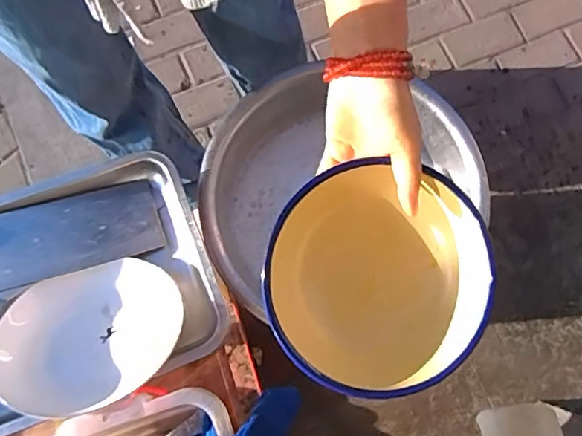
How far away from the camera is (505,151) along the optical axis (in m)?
1.193

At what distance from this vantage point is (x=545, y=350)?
106.5 cm

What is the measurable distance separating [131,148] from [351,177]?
1.887 feet

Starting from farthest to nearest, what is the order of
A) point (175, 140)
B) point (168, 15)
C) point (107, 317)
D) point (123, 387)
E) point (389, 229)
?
point (168, 15)
point (175, 140)
point (107, 317)
point (123, 387)
point (389, 229)

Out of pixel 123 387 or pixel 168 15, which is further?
pixel 168 15

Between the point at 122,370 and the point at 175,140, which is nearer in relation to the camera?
the point at 122,370

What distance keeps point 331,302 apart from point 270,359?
2.353 feet

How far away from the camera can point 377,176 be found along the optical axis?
40.5cm

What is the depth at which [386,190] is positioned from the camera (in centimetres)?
41.9

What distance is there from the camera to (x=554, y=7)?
1.298 m

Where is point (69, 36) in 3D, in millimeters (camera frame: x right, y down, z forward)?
(-247, -203, 622)

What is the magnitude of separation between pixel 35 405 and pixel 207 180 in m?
0.328

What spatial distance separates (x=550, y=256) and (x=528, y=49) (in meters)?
0.517

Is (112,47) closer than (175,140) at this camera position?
Yes

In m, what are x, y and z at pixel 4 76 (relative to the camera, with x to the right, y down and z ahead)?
(-0.647, -0.321, 1.269)

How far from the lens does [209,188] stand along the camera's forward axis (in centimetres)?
71.3

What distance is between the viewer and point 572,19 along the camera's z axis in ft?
4.220

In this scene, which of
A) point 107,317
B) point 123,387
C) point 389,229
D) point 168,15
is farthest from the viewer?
point 168,15

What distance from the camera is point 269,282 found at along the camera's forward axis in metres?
0.378

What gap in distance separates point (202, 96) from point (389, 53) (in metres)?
0.953

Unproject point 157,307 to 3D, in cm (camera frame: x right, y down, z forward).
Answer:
(-14.9, 10.3, 60.7)

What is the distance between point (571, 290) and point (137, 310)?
35.98 inches

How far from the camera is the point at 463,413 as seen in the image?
1.050 m
